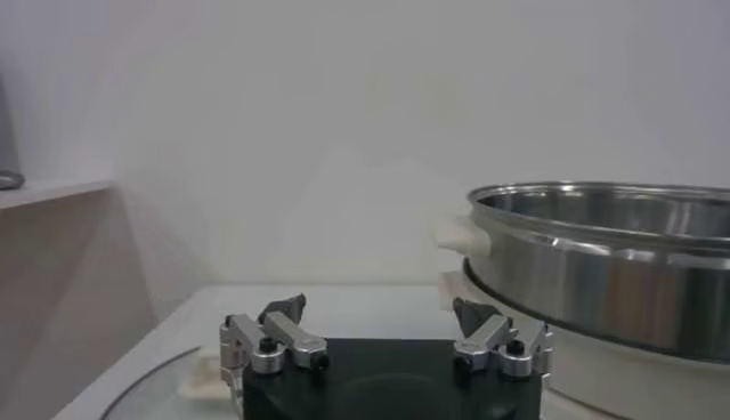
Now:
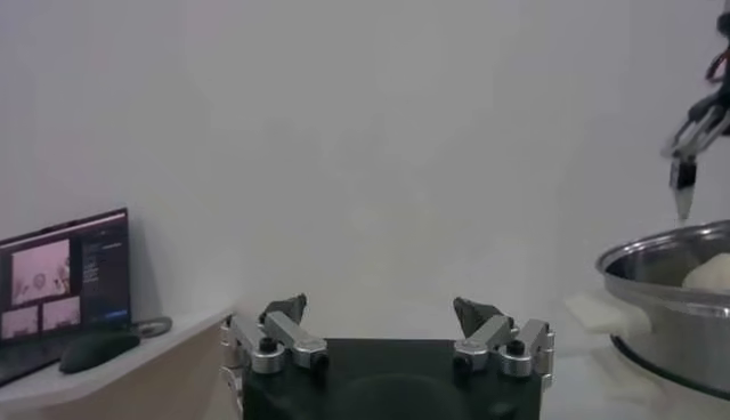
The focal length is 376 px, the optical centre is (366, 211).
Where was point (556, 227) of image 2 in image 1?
[455, 167]
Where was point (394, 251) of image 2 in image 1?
[295, 157]
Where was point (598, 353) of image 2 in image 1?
[450, 277]
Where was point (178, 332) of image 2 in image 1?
[32, 192]
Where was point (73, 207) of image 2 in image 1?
out of view
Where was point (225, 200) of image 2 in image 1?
[112, 57]
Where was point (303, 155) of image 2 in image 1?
[215, 28]
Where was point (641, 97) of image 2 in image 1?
[563, 60]
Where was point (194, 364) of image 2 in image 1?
[53, 237]
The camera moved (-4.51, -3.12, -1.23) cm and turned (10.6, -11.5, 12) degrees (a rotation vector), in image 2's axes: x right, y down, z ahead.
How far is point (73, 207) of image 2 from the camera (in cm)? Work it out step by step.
Same point in image 1: out of view, so can't triangulate
Depth by eye: about 84.6 cm
